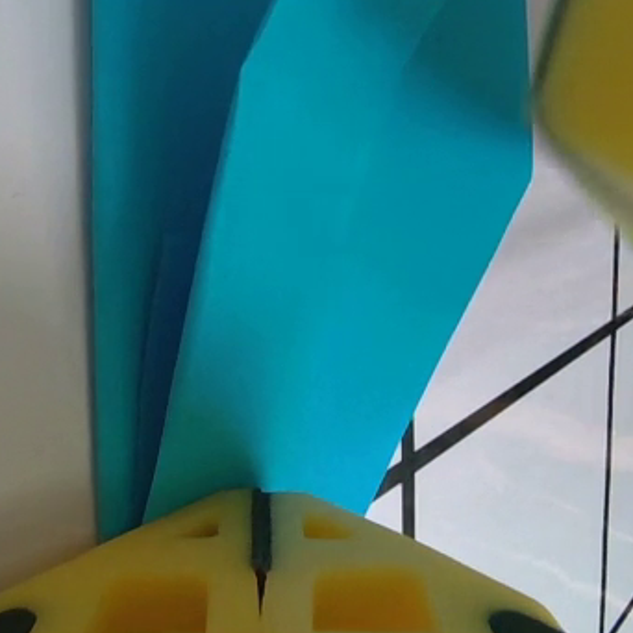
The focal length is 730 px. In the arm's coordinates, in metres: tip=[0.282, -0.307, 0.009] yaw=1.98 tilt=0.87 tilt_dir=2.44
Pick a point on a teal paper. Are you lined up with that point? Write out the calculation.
Teal paper: pixel (374, 169)
Going straight down, the gripper lands at: (235, 516)
Offset right in the picture ≈ 0.026 m
Offset up in the picture ≈ 0.047 m
Picture right, in the arm's axes = (cos(yaw), sin(yaw)) = (cos(1.98), sin(1.98)) = (-0.398, 0.917)
Picture up, in the arm's axes = (-sin(yaw), cos(yaw)) = (-0.917, -0.398)
Move = offset right × picture right + offset up × picture up = 0.026 × (-0.398, 0.917) + 0.047 × (-0.917, -0.398) = (-0.053, 0.005) m
New position = tip + move = (0.282, -0.307) + (-0.053, 0.005) = (0.229, -0.302) m
Distance to move = √((-0.053)² + 0.005²) = 0.053 m
Lined up (within 0.02 m)? 0.053 ≥ 0.02, so no
